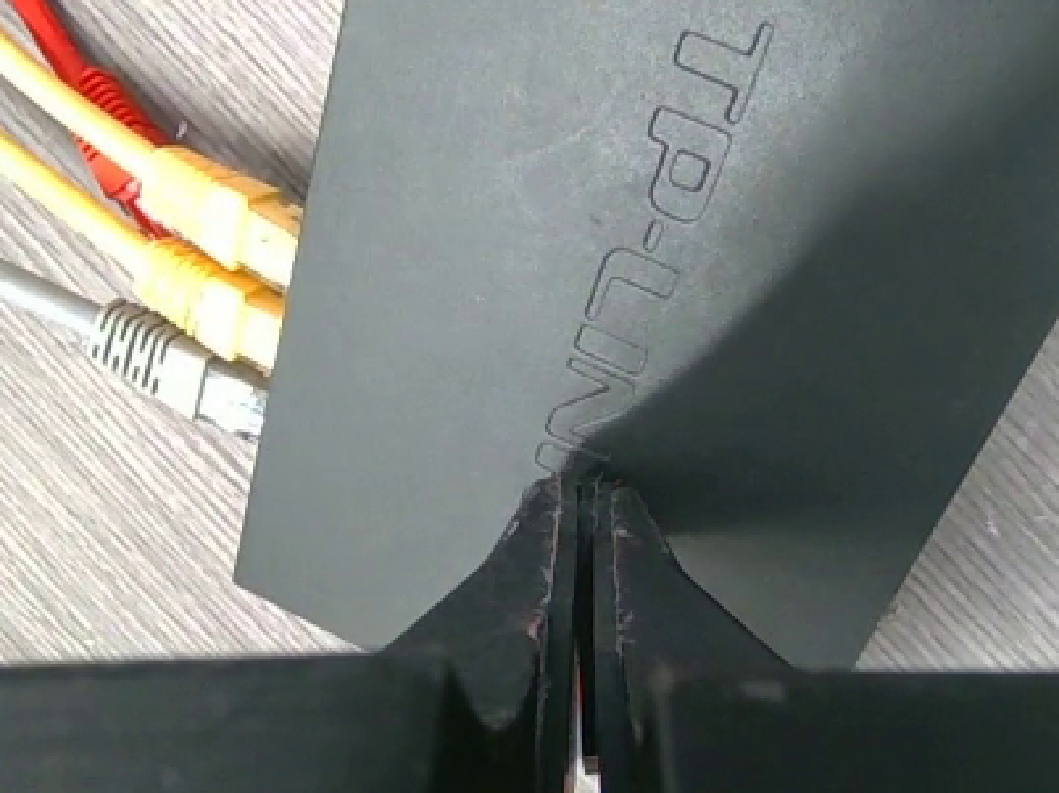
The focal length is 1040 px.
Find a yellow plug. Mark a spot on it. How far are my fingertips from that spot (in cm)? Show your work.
Where the fingertips would meet: pixel (590, 510), depth ≈ 14.9 cm
Yellow plug: pixel (204, 201), depth ≈ 16.5 cm
Ahead = object depth - fingertip depth = 16.5 - 14.9 = 1.6 cm
Right of the fingertips ≈ -6.2 cm
Down from the fingertips ≈ -4.8 cm
Total distance = sqrt(ahead^2 + right^2 + down^2) = sqrt(1.6^2 + (-6.2)^2 + (-4.8)^2) = 8.0 cm
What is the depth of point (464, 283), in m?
0.142
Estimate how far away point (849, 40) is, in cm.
11.8
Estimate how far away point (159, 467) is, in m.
0.217
